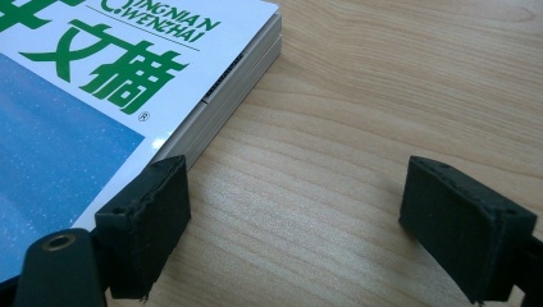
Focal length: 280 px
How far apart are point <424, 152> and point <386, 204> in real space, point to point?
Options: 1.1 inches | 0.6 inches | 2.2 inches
1.1 inches
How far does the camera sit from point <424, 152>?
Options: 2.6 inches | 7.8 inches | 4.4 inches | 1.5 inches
4.4 inches
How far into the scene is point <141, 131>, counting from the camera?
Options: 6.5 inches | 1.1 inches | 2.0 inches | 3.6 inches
3.6 inches
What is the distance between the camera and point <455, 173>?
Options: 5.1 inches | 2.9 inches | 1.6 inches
2.9 inches
